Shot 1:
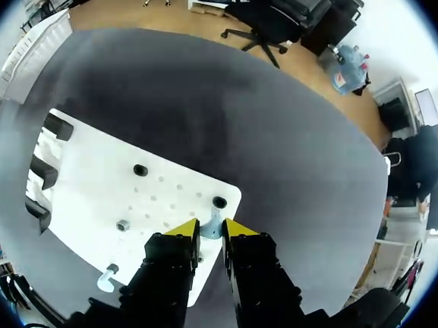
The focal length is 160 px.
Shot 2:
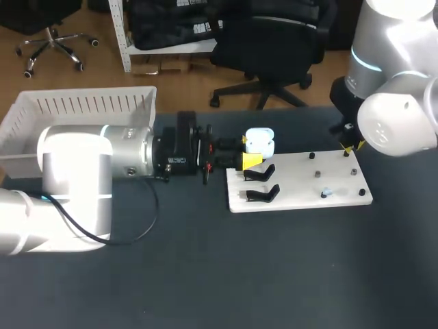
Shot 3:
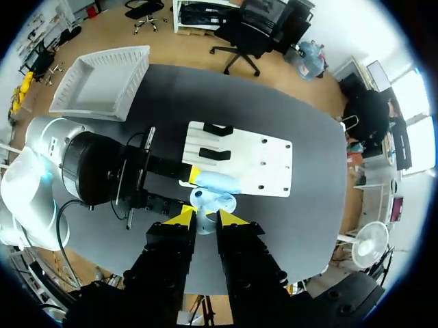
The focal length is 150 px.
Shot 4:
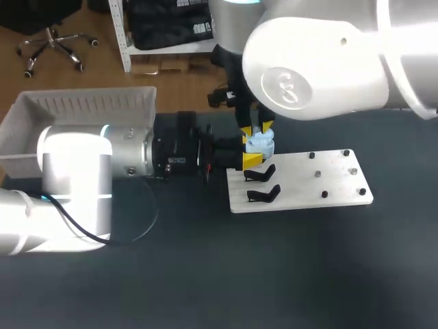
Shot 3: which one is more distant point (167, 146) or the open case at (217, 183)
Point (167, 146).
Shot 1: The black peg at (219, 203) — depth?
0.145 meters.
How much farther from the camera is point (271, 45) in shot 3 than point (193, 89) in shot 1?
0.762 meters.
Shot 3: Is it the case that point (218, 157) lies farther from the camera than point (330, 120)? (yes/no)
No.
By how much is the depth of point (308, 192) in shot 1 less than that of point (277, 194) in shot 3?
0.173 meters.
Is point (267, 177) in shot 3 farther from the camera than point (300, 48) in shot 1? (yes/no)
No.
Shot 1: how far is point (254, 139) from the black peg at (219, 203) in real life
0.080 meters.
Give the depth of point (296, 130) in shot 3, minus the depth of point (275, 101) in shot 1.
0.213 meters.
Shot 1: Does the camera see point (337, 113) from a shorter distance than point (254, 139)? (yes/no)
No.
